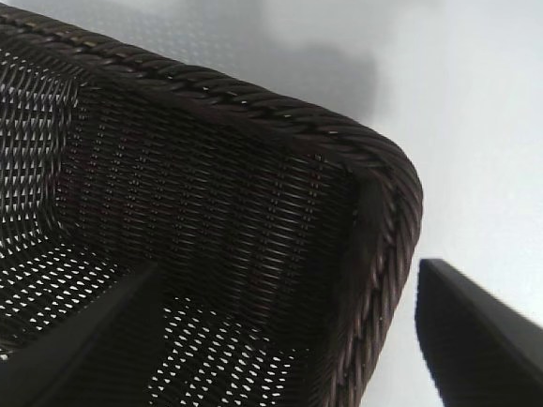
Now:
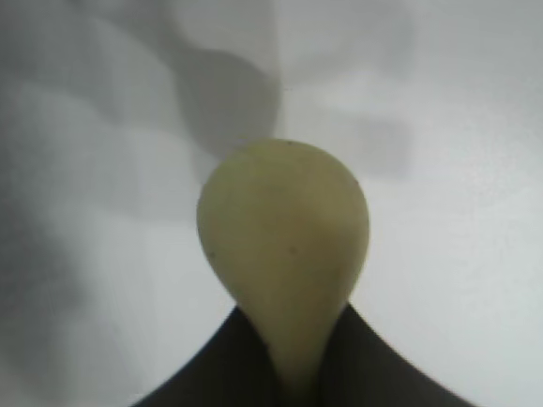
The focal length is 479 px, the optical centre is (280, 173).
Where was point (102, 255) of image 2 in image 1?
[406, 318]
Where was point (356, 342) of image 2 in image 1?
on the gripper
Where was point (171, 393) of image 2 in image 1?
on the gripper
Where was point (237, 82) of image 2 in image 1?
out of view
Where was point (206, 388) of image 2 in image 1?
on the gripper
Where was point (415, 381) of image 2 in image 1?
on the gripper
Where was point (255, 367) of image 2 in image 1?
on the gripper
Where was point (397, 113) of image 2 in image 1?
out of view
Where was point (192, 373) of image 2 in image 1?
on the gripper
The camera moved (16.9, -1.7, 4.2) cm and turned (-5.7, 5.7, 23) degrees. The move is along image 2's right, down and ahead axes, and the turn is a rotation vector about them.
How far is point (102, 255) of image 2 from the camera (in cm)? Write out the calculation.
Match in image 1: (406, 318)
Lens distortion: small
Corrected for the turn = (406, 318) rotated by (5.7, -5.7, -23) degrees = (390, 217)
Disparity in x = 390 − 102 = 288 px
Pixels from centre = 390 − 280 = 110 px
Depth = (focal length × move right − pixels from centre × move ahead) / disparity = (479 × 16.9 − 110 × 4.2) / 288 = (8095.1 − 462) / 288 = 7633.1 / 288 = 26.5 cm
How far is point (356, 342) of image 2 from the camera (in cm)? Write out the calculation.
Match in image 1: it moves with the camera, so can't triangulate
Estimated depth ≈ 8.1 cm
